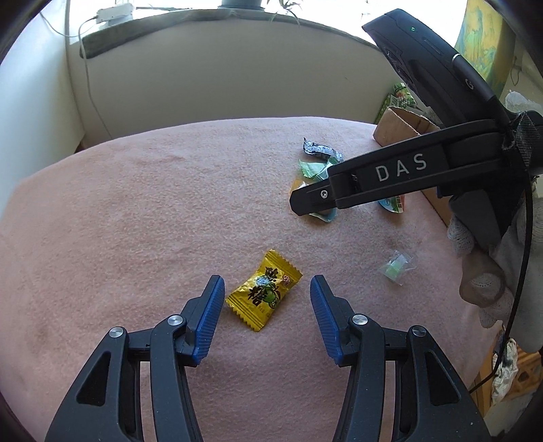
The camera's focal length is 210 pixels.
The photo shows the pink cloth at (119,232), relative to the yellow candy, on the left.
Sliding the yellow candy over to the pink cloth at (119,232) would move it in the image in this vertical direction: up.
